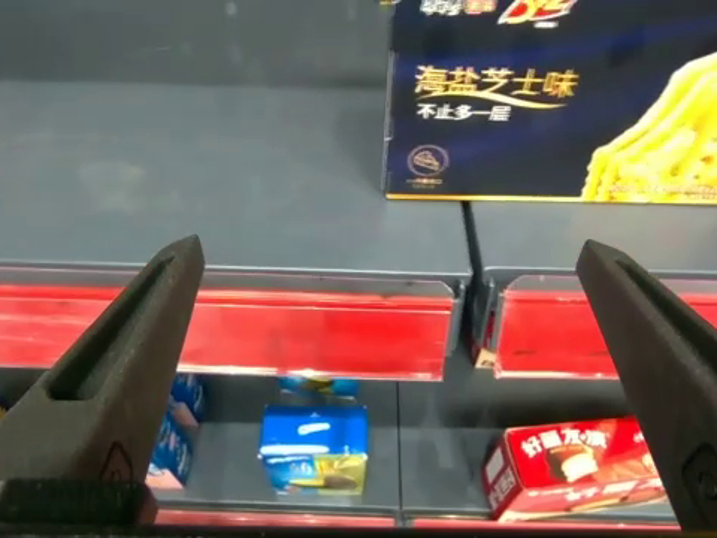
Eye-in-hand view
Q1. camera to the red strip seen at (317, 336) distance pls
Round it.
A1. approximately 21 centimeters

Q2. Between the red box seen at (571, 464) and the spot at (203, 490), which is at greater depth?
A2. the spot at (203, 490)

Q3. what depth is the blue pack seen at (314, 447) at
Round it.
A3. approximately 44 centimeters

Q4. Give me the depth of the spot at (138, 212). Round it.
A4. approximately 23 centimeters

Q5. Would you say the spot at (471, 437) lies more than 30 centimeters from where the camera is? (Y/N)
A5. Y

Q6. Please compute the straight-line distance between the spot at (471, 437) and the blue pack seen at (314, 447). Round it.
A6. approximately 22 centimeters

